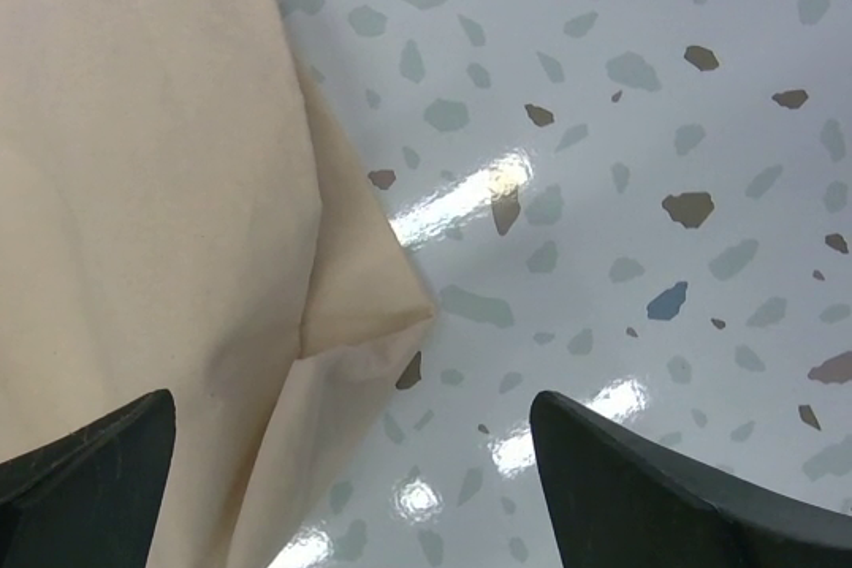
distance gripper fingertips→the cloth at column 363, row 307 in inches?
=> That's about 4.6 inches.
